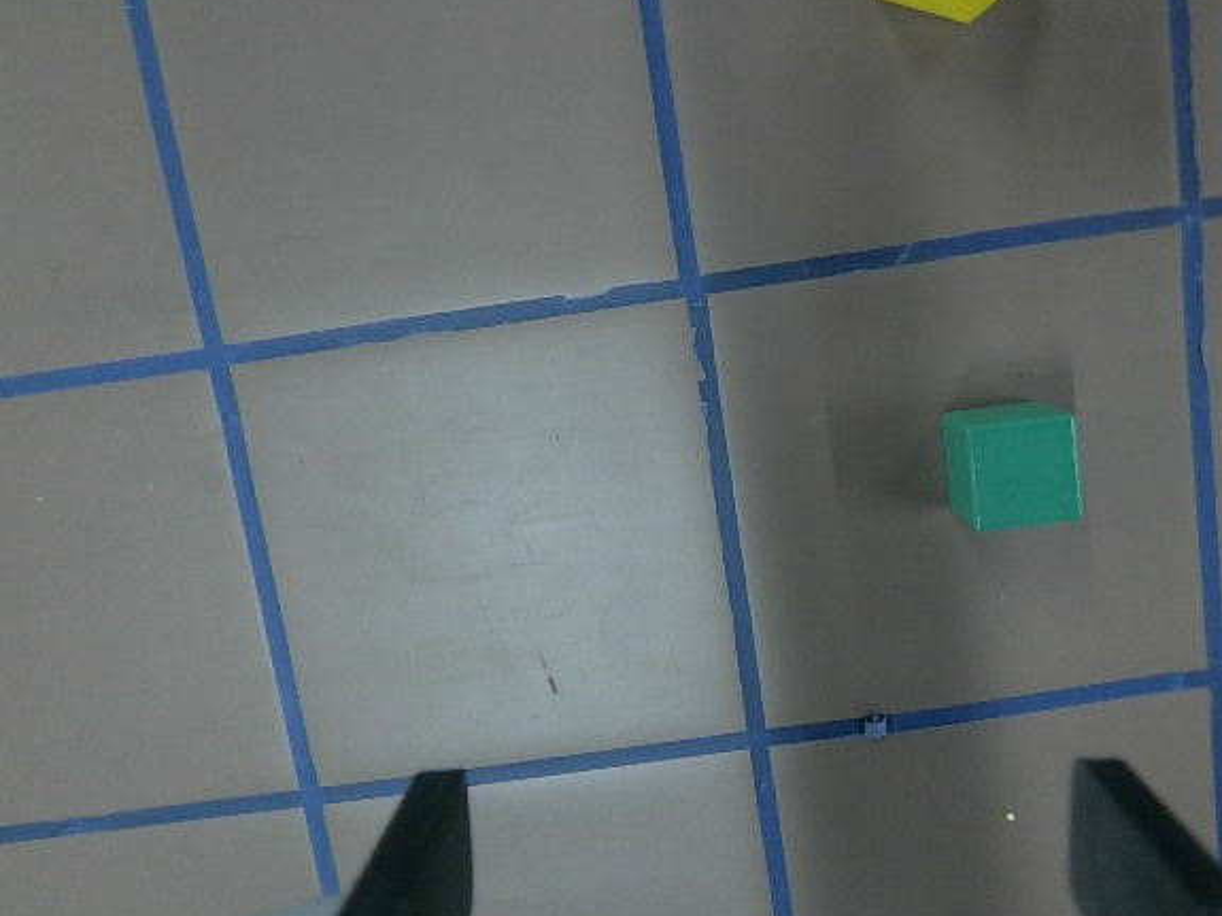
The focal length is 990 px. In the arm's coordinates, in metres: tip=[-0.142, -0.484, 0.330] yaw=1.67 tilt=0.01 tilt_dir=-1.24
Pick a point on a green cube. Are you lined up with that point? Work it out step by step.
Green cube: pixel (1012, 460)
Where the gripper would land: (720, 470)
Gap right in the image ≈ 0.130 m
Gap up in the image ≈ 0.010 m
Image right, in the arm's axes = (cos(yaw), sin(yaw)) = (cos(1.67), sin(1.67)) = (-0.099, 0.995)
Image up, in the arm's axes = (-sin(yaw), cos(yaw)) = (-0.995, -0.099)
Move = gap right × image right + gap up × image up = 0.130 × (-0.099, 0.995) + 0.010 × (-0.995, -0.099) = (-0.023, 0.128) m
Target = tip + move = (-0.142, -0.484) + (-0.023, 0.128) = (-0.165, -0.356) m
Length of the move = √((-0.023)² + 0.128²) = 0.130 m
Lined up (within 0.02 m)? 0.130 ≥ 0.02, so no
